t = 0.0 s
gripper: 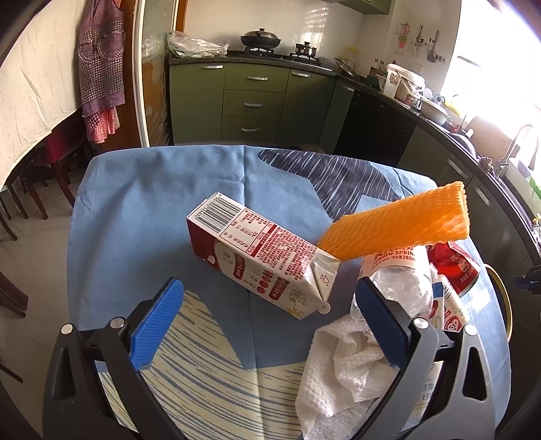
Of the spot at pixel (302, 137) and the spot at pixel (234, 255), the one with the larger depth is the spot at pixel (302, 137).
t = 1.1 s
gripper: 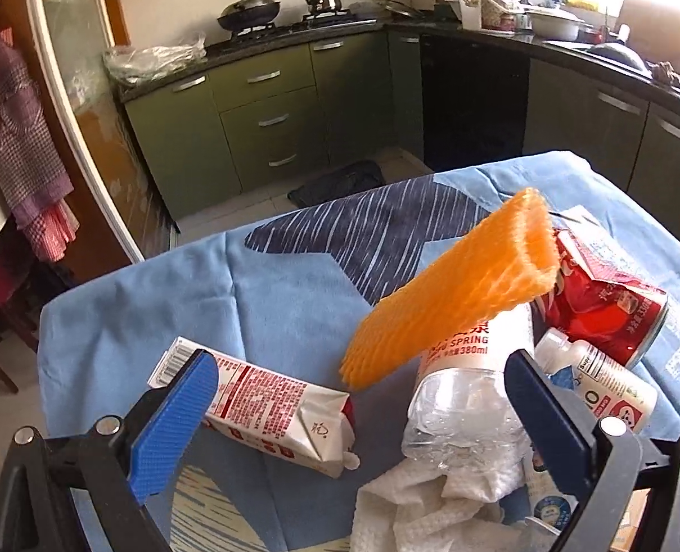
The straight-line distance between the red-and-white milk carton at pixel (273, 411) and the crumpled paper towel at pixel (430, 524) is 9.7 centimeters.
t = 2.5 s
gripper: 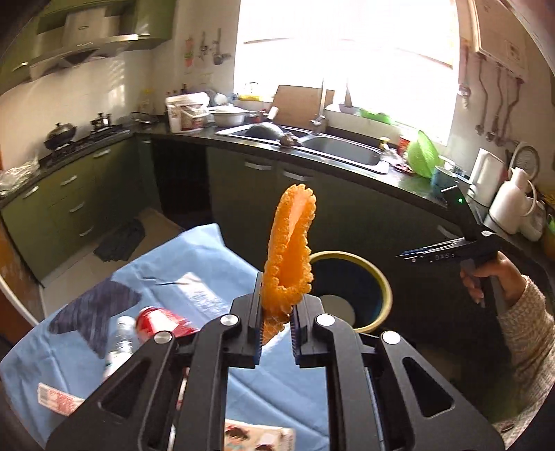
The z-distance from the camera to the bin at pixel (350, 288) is 54.2 centimeters.
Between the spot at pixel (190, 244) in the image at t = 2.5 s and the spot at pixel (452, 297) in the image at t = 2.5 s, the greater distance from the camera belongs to the spot at pixel (452, 297) in the image at t = 2.5 s.
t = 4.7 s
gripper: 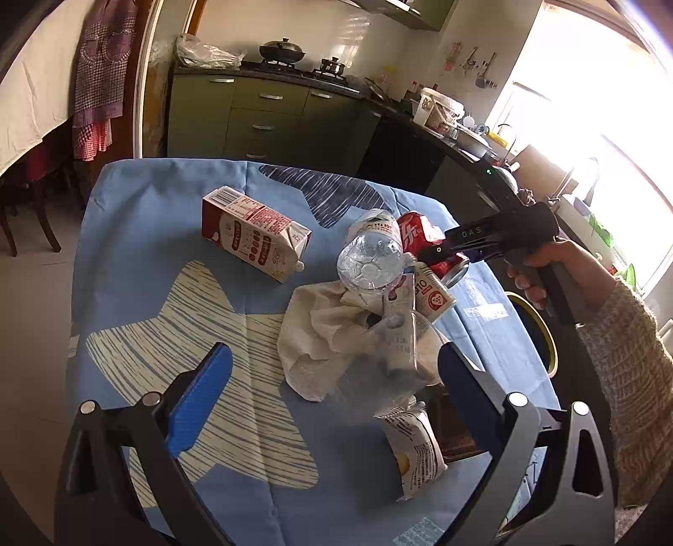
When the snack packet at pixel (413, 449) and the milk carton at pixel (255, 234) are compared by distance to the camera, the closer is the snack packet.
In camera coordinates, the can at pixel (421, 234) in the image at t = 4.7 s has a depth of 31.4 centimeters.
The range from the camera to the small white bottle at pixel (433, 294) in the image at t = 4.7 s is 26.1 centimeters.
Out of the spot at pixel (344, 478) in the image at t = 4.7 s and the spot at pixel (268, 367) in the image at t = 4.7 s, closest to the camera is the spot at pixel (344, 478) in the image at t = 4.7 s.
